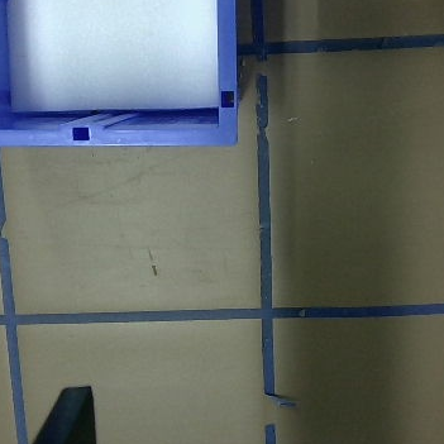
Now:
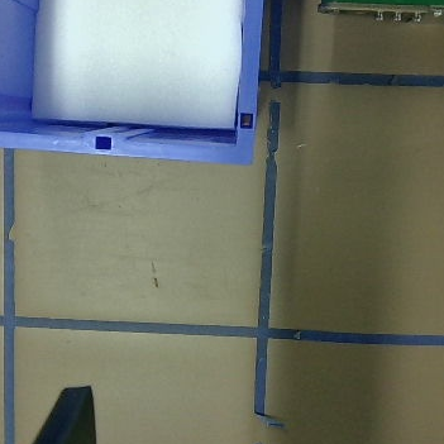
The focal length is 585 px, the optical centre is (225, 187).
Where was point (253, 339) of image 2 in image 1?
[258, 320]
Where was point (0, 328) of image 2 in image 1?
[2, 327]
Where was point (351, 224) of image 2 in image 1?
[349, 196]
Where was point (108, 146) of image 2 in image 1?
[86, 136]
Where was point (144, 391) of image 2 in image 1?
[152, 380]
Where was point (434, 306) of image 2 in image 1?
[441, 274]
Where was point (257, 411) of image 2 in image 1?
[267, 392]
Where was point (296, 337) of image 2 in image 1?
[301, 314]
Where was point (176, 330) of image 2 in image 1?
[179, 317]
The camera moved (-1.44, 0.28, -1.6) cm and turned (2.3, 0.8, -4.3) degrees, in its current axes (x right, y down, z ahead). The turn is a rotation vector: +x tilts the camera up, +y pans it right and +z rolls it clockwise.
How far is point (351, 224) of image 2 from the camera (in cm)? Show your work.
Match in image 1: (349, 196)
Lens distortion: small
Without the rotation = (349, 196) rotated by (-2.3, -0.8, 4.3) degrees = (339, 228)
Parallax in x = 339 − 351 = -12 px
Pixels from centre = 339 − 225 = 114 px
Depth = (focal length × move right − pixels from centre × move ahead) ÷ parallax = (585 × (-1.44) − 114 × (-1.6)) ÷ (-12) = (-842.4 − (-182.4)) ÷ (-12) = -660 ÷ (-12) = 55.0 cm
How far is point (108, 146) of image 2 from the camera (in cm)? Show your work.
Match in image 1: (86, 136)
Lens distortion: small
Without the rotation = (86, 136) rotated by (-2.3, -0.8, 4.3) degrees = (81, 149)
Parallax in x = 81 − 108 = -27 px
Pixels from centre = 81 − 225 = -144 px
Depth = (focal length × move right − pixels from centre × move ahead) ÷ parallax = (585 × (-1.44) − (-144) × (-1.6)) ÷ (-27) = (-842.4 − 230.4) ÷ (-27) = -1072.8 ÷ (-27) = 39.7 cm
